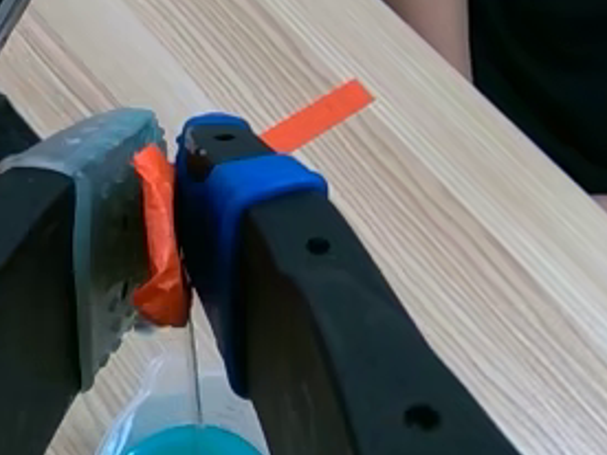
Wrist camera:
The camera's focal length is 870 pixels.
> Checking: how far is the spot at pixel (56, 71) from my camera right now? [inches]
About 19.5 in
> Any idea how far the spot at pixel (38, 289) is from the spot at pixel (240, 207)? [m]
About 0.024 m
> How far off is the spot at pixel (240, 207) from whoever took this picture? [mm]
About 99 mm
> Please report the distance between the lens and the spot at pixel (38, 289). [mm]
About 94 mm
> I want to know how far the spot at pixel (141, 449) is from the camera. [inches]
About 15.4 in
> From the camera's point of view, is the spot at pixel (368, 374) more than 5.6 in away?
Nope
